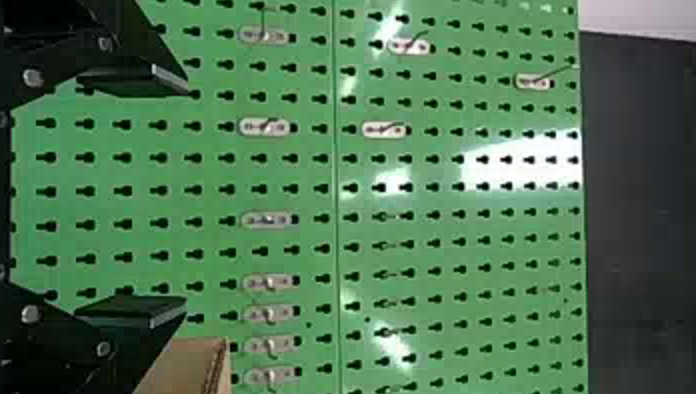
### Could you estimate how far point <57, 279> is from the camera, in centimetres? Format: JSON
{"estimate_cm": 71.7}

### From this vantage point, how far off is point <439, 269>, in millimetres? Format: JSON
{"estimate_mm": 862}

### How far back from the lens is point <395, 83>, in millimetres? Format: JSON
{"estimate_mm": 828}

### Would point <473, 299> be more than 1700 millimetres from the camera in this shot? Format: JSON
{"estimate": false}

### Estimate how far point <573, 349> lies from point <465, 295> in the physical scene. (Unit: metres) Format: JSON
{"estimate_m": 0.288}

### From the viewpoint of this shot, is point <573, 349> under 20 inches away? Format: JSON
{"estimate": false}

